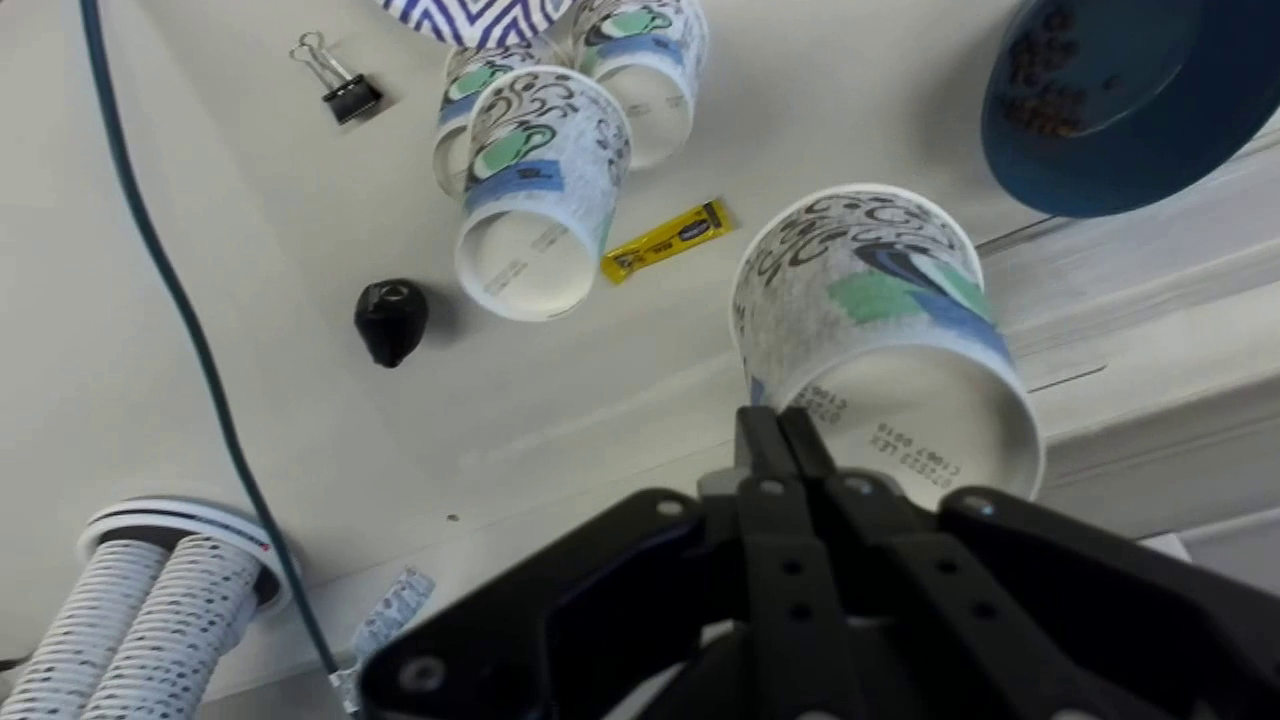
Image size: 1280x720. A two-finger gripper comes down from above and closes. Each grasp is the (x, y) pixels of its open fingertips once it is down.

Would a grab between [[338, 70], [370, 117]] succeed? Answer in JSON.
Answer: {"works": true}

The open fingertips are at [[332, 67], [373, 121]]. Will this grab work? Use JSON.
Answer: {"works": true}

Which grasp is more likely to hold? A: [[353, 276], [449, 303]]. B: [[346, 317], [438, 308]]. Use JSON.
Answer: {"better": "B", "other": "slips"}

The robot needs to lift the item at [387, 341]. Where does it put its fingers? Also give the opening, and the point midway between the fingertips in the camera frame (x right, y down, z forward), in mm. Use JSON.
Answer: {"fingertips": [[345, 298], [437, 332]], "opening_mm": 75, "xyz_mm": [-205, -41, 595]}

